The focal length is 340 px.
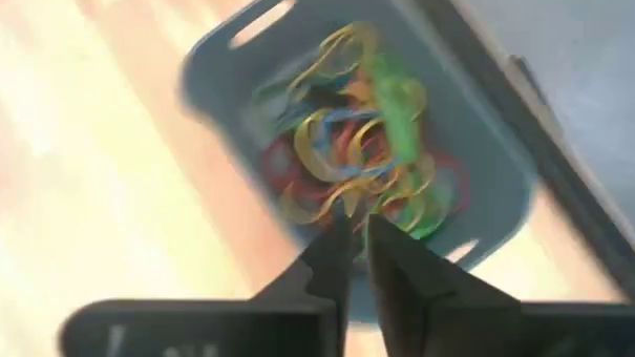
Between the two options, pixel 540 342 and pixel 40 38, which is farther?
pixel 40 38

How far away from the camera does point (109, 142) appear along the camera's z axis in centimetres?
27.8

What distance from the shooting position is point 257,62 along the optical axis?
0.834 ft

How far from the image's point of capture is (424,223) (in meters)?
0.243

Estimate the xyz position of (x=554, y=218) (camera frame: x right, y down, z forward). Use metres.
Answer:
(0.188, 0.032, 0.267)

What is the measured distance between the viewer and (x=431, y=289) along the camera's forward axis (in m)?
0.063

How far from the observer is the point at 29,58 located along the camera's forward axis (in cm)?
28.4

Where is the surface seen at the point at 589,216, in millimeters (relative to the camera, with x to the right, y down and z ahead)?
(210, 30, 260)

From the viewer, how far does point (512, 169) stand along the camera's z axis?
0.210 meters

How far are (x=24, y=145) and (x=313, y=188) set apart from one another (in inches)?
9.62

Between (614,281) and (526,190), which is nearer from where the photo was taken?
(526,190)

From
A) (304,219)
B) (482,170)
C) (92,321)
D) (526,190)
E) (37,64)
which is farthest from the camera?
(37,64)

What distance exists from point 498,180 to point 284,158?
0.497 ft

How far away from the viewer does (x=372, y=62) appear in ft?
0.797

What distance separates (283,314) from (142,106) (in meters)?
0.293

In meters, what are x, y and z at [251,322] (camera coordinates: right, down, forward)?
(-0.007, 0.014, 0.034)

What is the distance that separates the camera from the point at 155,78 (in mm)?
281

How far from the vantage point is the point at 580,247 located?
265 millimetres

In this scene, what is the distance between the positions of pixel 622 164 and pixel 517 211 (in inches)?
5.18

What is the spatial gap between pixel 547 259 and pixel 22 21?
47.3 cm

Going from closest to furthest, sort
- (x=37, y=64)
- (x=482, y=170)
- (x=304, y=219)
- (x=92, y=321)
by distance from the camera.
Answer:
(x=92, y=321), (x=482, y=170), (x=304, y=219), (x=37, y=64)

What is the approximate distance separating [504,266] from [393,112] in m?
0.153

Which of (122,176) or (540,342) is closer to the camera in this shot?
(540,342)
